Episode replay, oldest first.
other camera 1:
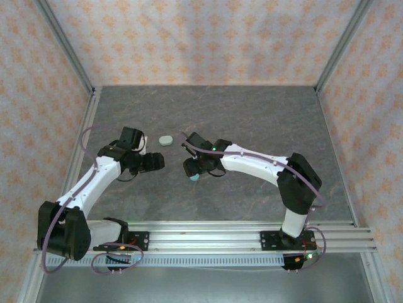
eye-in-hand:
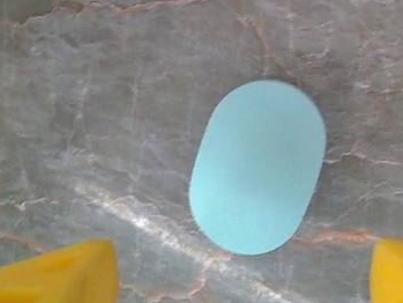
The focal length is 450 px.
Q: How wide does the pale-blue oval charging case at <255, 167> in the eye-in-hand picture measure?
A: Approximately 4 centimeters.
